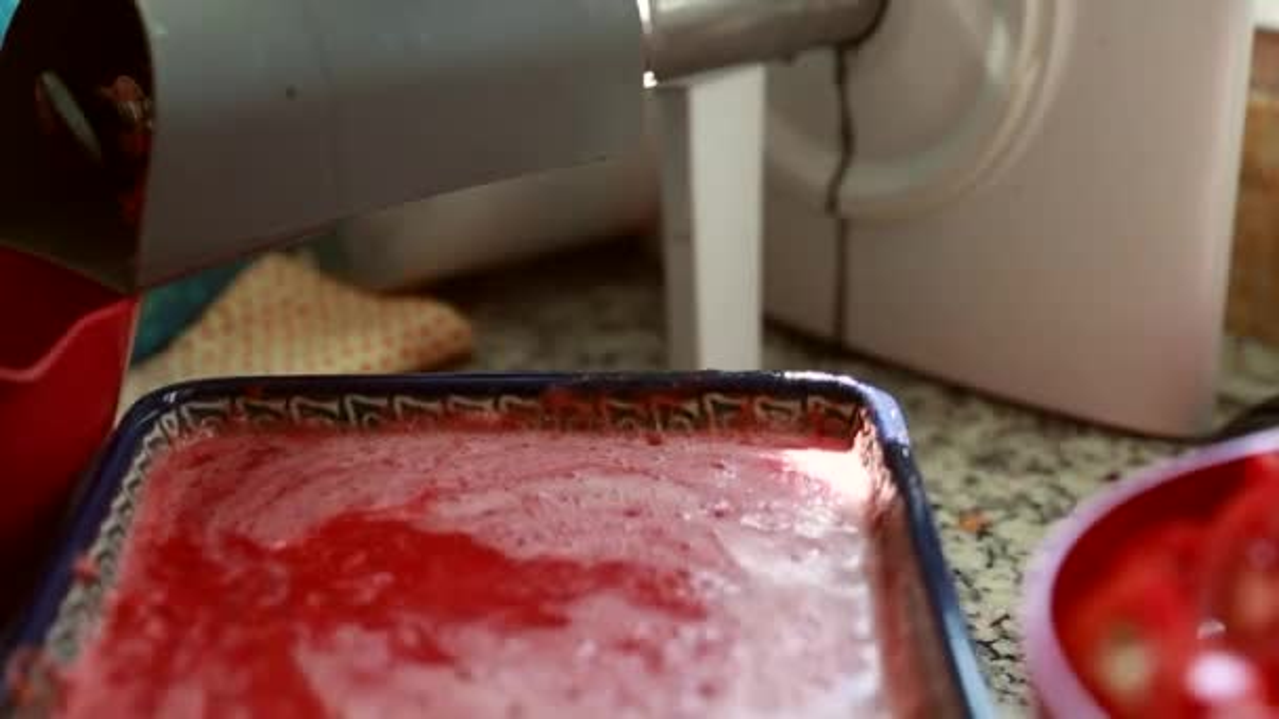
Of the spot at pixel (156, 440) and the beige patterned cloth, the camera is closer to the spot at pixel (156, 440).
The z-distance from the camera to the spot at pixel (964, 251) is 81 cm.
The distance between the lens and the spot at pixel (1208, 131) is 74 cm.
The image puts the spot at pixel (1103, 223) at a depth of 77 cm.
